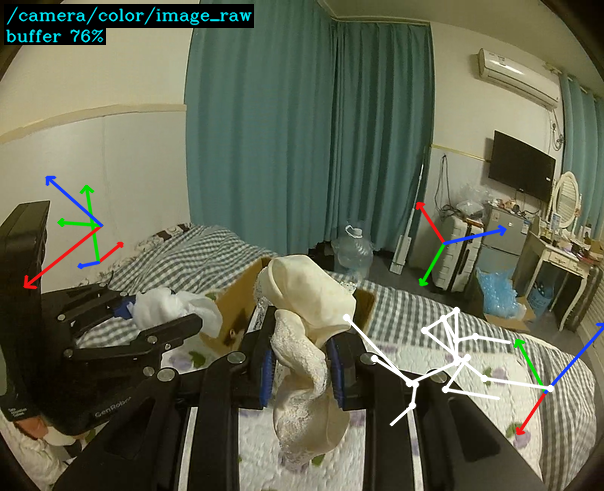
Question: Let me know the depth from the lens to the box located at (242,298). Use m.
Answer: 0.40 meters

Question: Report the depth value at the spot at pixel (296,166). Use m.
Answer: 1.56 meters

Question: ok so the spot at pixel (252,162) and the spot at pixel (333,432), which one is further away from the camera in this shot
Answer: the spot at pixel (252,162)

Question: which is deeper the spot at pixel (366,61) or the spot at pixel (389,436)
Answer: the spot at pixel (366,61)

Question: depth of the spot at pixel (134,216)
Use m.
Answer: 0.60 meters

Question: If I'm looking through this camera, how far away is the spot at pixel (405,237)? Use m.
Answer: 1.87 meters

